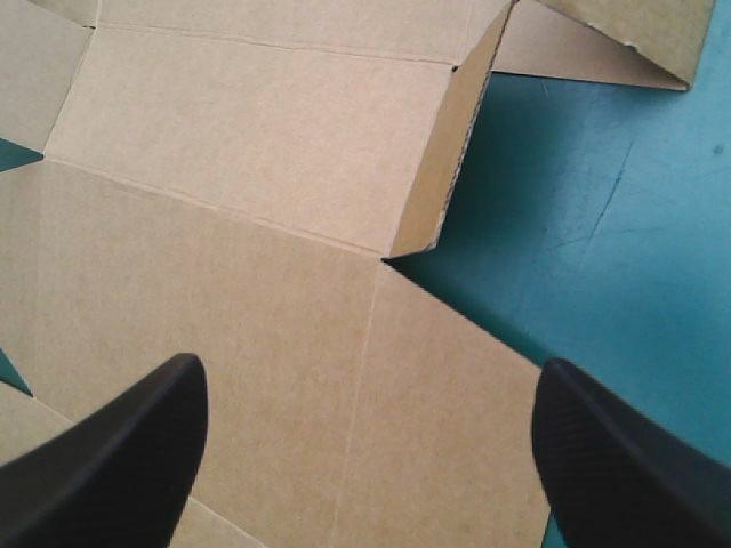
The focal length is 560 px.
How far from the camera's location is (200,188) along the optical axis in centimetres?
34.5

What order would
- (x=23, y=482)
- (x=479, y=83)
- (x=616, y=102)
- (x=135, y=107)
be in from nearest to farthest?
(x=23, y=482) < (x=479, y=83) < (x=616, y=102) < (x=135, y=107)

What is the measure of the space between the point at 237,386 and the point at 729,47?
289mm

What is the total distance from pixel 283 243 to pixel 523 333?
137mm

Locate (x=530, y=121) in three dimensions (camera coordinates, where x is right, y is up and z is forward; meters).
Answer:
(0.076, 0.057, 0.258)

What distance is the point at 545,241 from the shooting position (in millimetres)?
253

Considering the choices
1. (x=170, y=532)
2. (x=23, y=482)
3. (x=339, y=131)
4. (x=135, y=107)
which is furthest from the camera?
(x=135, y=107)

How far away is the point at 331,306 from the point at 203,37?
0.190 m

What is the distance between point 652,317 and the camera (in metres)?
0.232

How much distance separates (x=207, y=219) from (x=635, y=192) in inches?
9.14

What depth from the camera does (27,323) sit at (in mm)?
418

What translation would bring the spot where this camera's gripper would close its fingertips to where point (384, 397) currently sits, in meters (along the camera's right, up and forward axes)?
(0.009, -0.043, 0.161)

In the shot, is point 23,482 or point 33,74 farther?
point 33,74

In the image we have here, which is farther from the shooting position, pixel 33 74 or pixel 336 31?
pixel 33 74

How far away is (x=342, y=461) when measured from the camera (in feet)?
0.966

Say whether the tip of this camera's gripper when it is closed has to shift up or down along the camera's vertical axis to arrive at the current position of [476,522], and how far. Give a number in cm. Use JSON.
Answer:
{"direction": "down", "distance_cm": 9.4}

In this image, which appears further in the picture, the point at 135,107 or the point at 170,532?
the point at 135,107

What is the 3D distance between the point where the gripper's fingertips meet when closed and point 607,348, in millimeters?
155

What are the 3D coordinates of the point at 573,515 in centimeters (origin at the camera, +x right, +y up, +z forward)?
(3.8, -4.8, 10.2)

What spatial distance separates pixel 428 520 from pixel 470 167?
0.170 m

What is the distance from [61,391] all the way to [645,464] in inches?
16.22

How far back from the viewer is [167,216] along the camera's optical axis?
0.356 m

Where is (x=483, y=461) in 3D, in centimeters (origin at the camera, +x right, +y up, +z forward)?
(5.5, -9.8, 26.0)

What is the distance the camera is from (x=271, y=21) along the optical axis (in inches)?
12.93

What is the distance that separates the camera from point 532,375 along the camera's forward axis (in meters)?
0.249

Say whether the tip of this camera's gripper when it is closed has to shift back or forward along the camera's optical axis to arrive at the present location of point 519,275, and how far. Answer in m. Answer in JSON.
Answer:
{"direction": "forward", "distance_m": 0.135}

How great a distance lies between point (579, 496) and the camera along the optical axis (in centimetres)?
10.0
